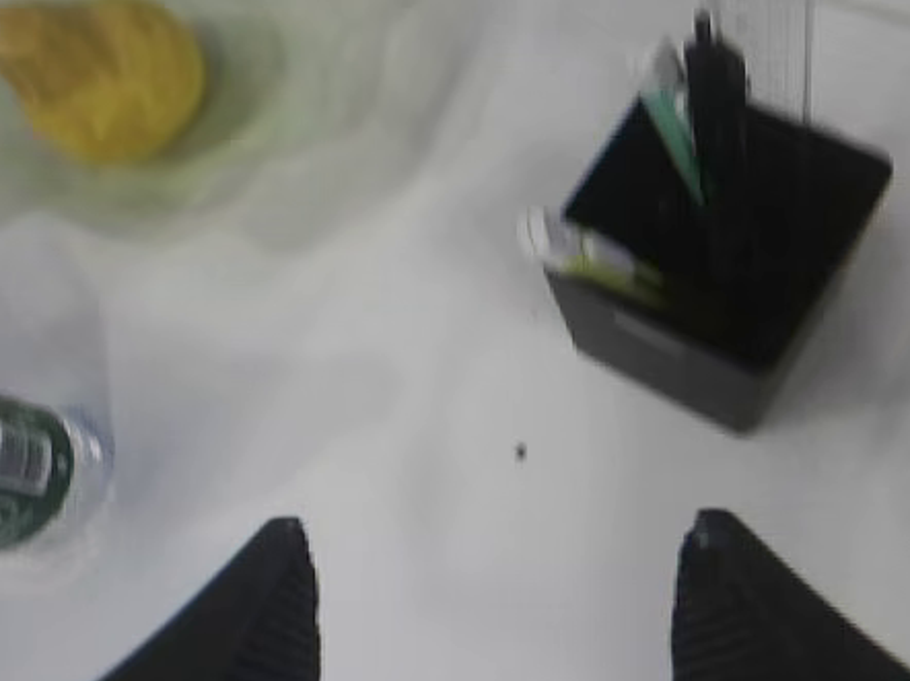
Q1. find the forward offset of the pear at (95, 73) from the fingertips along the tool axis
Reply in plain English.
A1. The remaining forward travel before the fingers are even with the pear at (95, 73) is 307 mm.

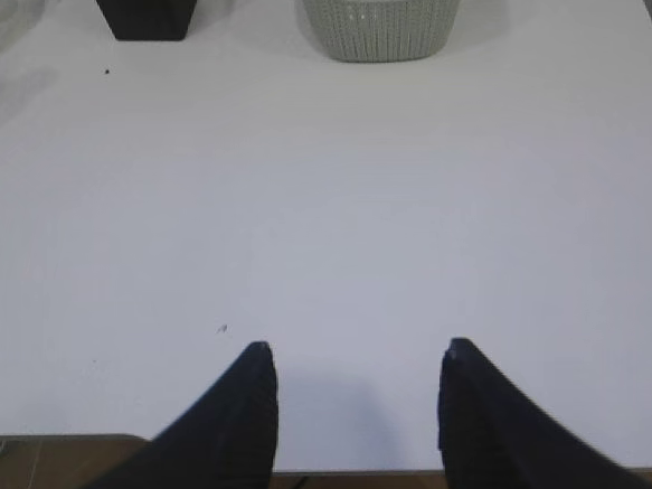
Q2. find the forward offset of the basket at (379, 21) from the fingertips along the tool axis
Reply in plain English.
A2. The remaining forward travel before the fingers are even with the basket at (379, 21) is 415 mm.

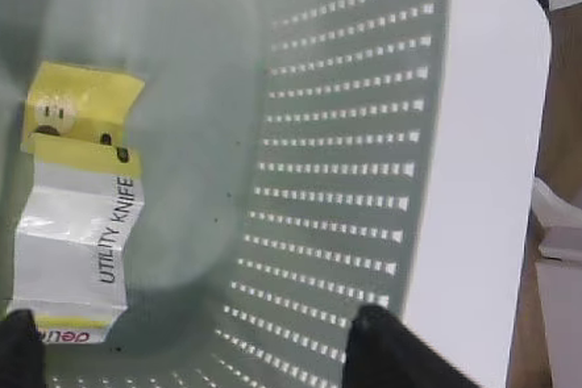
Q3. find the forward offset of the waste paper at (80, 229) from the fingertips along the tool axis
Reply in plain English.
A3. The remaining forward travel before the fingers are even with the waste paper at (80, 229) is 98 mm.

